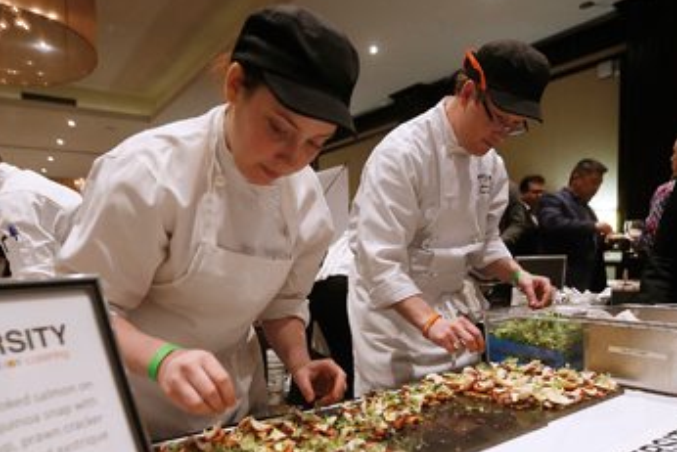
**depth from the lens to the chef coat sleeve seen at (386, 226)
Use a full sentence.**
The depth of the chef coat sleeve seen at (386, 226) is 61.7 in.

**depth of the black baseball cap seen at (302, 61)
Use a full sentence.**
The depth of the black baseball cap seen at (302, 61) is 38.5 in.

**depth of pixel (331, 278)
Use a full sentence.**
The depth of pixel (331, 278) is 88.7 in.

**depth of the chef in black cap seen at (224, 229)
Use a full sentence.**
The depth of the chef in black cap seen at (224, 229) is 46.5 in.

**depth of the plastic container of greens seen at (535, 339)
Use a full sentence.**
The depth of the plastic container of greens seen at (535, 339) is 60.7 in.

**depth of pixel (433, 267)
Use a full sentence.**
The depth of pixel (433, 267) is 66.1 in.

